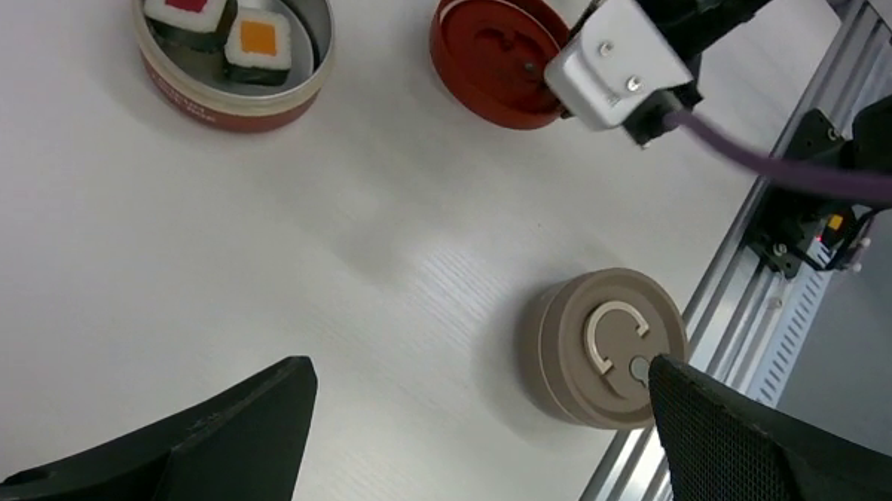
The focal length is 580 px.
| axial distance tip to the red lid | 343mm |
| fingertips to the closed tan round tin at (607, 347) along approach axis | 152mm |
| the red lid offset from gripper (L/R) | Right: 16mm |
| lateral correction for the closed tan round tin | Right |
